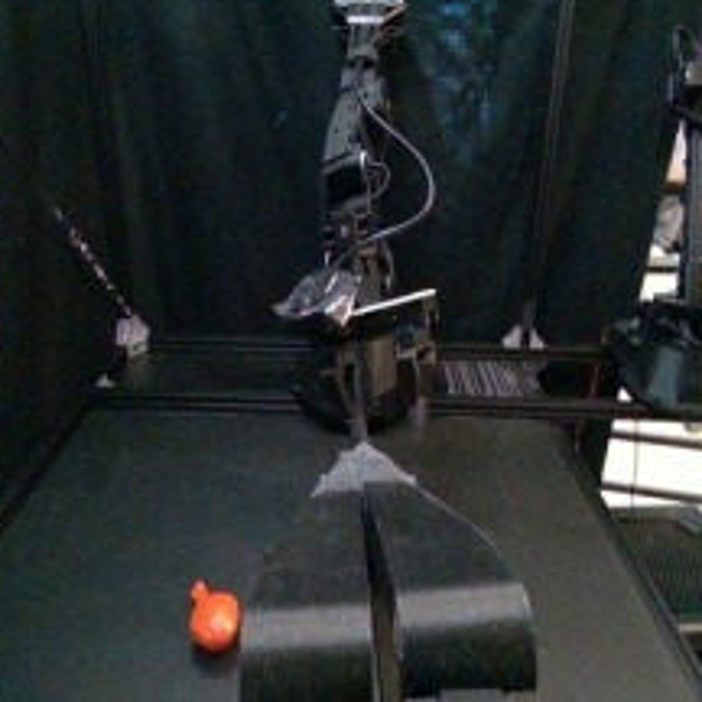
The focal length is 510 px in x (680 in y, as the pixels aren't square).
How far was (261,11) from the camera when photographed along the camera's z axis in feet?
3.01

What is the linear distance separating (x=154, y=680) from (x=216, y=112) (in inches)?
29.67

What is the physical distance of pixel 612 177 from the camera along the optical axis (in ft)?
3.17

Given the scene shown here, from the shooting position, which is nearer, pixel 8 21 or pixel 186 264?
pixel 8 21

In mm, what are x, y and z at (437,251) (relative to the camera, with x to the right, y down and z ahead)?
(170, -146, 1015)

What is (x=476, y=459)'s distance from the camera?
28.95 inches

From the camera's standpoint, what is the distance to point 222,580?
55.0 centimetres

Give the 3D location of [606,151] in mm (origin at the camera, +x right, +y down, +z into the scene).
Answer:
(477, -280, 960)

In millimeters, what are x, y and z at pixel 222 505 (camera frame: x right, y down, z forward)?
(-164, 148, 644)

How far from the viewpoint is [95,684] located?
1.496 ft

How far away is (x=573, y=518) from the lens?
0.63m

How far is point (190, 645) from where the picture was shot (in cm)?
48.7

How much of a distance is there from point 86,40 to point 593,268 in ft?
3.23

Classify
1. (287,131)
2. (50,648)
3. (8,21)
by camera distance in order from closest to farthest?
(50,648) < (8,21) < (287,131)

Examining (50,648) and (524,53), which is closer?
(50,648)

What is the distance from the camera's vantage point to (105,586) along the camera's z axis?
1.799 feet

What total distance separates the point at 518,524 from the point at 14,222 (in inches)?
29.45

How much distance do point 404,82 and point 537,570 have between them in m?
0.67

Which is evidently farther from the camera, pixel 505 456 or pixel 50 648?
pixel 505 456

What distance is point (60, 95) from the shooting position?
0.81m

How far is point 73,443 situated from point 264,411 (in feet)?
0.98

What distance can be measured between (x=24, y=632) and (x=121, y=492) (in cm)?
18.8

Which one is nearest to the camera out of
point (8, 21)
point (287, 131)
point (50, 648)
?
point (50, 648)
